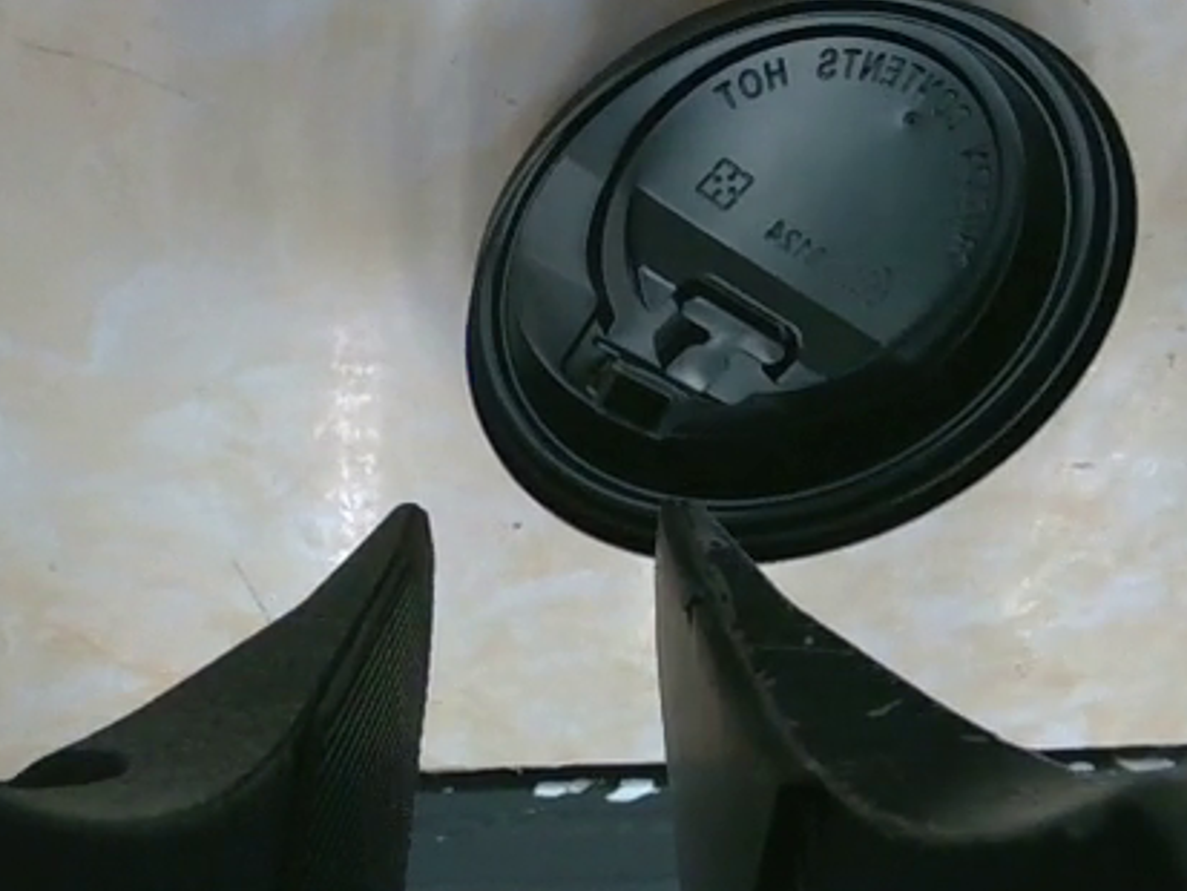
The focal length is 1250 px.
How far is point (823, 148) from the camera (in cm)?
16.5
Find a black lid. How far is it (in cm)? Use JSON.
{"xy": [806, 248], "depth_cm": 17.5}
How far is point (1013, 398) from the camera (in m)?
0.183
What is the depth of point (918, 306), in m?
0.183
